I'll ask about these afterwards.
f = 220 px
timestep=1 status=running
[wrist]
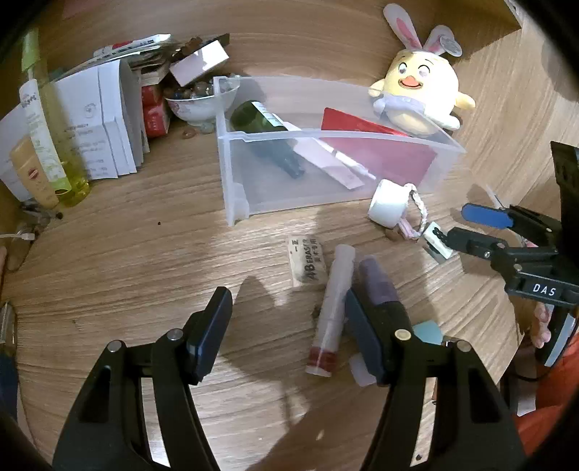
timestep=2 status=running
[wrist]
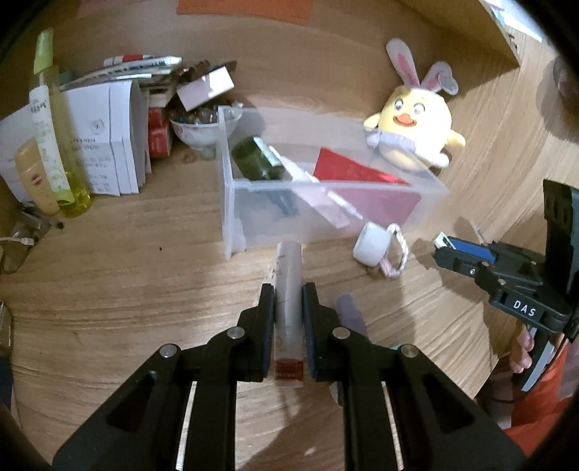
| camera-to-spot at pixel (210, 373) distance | 5.6 cm |
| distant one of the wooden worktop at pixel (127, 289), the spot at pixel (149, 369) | The wooden worktop at pixel (127, 289) |
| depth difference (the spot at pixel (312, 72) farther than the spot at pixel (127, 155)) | 14.5 cm |
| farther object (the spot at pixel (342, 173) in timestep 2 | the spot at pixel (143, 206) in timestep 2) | The spot at pixel (342, 173) in timestep 2 |
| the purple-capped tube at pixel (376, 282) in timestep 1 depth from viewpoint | 12.9 cm |
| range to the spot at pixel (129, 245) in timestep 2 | 17.0 cm |
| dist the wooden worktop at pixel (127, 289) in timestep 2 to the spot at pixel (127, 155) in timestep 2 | 13.6 cm |
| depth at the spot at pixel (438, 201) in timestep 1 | 23.4 cm |
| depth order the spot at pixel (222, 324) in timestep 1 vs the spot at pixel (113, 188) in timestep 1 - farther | The spot at pixel (113, 188) in timestep 1 |
